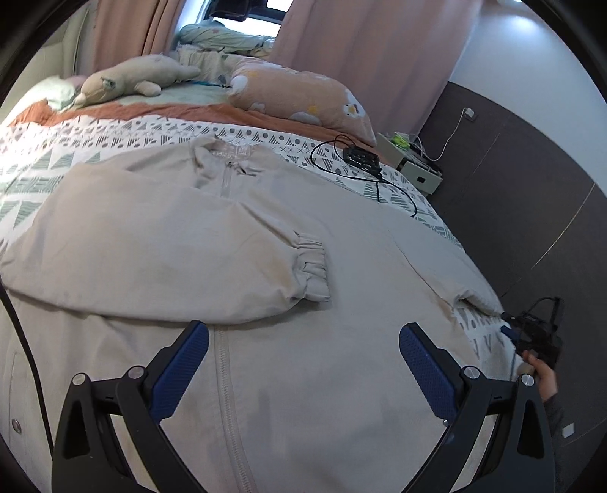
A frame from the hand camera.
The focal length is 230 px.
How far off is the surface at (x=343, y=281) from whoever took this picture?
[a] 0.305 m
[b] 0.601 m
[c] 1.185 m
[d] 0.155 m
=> a
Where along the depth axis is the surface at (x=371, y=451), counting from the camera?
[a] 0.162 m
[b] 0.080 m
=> a
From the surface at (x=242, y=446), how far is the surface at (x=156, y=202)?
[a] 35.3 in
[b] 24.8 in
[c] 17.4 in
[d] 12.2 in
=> d
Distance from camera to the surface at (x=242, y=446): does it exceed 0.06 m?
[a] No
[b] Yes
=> b
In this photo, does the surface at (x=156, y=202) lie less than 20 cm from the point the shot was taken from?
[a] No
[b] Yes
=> a
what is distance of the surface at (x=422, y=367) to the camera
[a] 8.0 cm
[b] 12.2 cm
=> a
